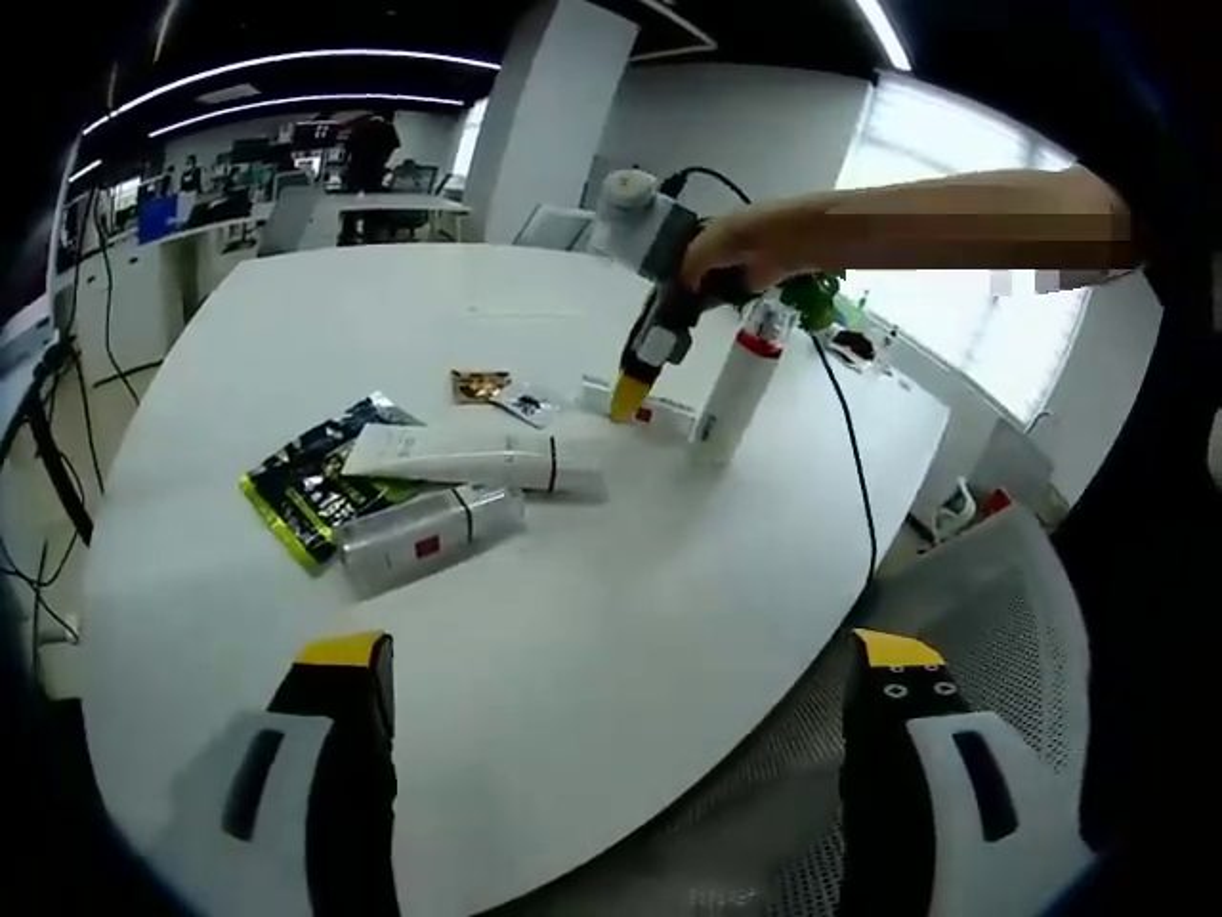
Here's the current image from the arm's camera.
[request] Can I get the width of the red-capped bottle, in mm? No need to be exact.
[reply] 46 mm
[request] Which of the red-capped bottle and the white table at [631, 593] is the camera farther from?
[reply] the red-capped bottle
